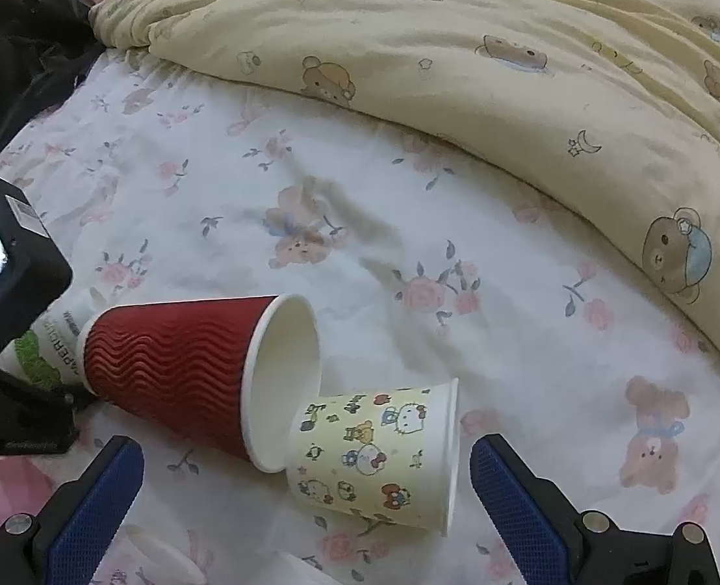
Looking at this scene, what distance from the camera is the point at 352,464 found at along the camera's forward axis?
0.482ft

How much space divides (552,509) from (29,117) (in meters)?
0.805

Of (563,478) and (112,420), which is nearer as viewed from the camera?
(563,478)

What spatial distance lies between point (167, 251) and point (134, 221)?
58 millimetres

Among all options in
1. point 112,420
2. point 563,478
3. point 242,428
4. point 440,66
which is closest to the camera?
point 242,428

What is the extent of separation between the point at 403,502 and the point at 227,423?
0.252ft

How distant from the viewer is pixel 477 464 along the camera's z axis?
0.109m

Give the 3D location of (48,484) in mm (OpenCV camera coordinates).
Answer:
(-207, 127, 185)

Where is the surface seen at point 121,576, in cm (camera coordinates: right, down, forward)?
(-10.4, 12.9, 12.3)

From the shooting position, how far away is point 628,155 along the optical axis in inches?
7.44

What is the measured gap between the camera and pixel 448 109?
24.8 cm

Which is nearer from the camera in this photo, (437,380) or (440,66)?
(437,380)

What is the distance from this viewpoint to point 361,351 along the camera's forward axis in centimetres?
22.4

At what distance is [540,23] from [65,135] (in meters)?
0.559

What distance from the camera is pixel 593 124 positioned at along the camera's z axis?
201 mm

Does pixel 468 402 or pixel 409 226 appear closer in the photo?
pixel 468 402

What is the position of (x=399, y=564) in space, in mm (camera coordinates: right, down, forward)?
(24, 133, 165)

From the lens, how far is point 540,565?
0.065 m

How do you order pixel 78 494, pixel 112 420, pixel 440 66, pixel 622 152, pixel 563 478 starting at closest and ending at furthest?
pixel 78 494 → pixel 563 478 → pixel 622 152 → pixel 112 420 → pixel 440 66

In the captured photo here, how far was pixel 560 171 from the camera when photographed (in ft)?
0.705

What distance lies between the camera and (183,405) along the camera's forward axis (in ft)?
0.513

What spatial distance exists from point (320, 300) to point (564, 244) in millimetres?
159

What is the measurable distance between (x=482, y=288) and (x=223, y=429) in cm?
15.6
